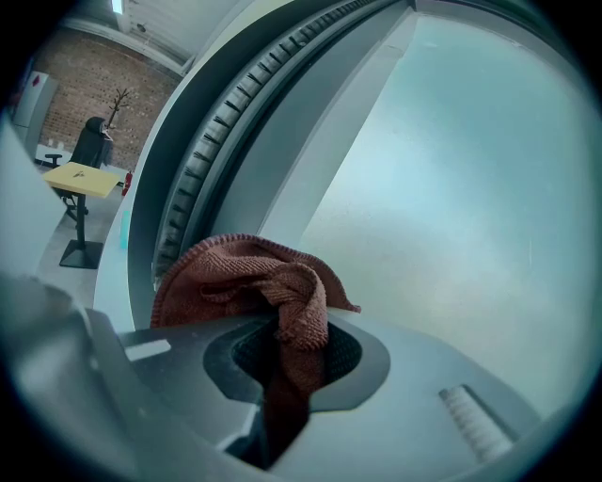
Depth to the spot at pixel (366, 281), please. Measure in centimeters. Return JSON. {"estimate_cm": 9.3}
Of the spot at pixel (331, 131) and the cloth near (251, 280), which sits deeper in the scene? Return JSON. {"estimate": "spot at pixel (331, 131)"}
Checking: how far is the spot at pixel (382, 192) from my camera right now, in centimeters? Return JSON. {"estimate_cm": 9.5}
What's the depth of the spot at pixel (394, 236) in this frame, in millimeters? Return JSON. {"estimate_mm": 88}
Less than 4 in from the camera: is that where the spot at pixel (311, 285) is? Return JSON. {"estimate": true}
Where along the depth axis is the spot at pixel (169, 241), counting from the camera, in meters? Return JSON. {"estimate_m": 0.094}
